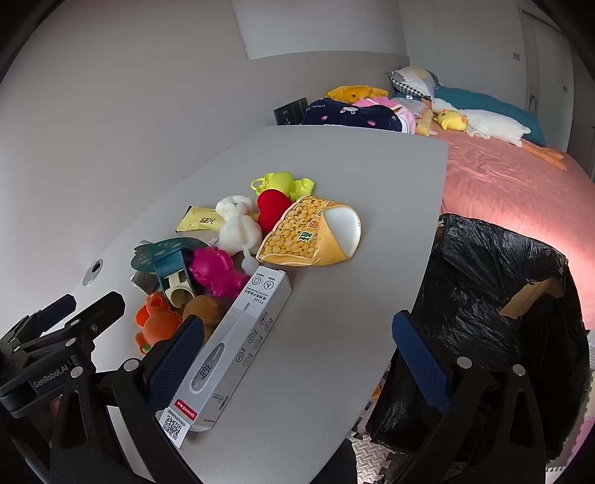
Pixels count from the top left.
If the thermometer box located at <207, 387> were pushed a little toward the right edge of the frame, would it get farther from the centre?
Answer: No.
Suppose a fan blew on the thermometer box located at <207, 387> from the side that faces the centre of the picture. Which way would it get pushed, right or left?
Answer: Left.
